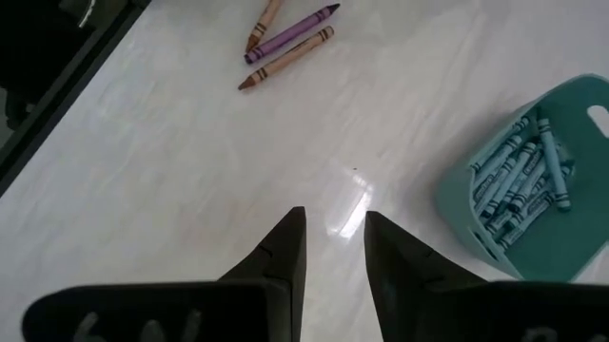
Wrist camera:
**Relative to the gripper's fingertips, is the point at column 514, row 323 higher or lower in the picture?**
Lower.

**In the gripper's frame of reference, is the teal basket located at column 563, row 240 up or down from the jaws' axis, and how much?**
0.081 m down.

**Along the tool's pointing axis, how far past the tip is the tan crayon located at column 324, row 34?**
Roughly 0.180 m.

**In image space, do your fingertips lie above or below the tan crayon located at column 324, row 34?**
Below.

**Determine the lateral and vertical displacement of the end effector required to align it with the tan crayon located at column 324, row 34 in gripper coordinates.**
0.003 m right, 0.075 m up.

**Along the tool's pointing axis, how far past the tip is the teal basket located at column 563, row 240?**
Roughly 0.113 m.

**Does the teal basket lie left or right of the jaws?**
Right.

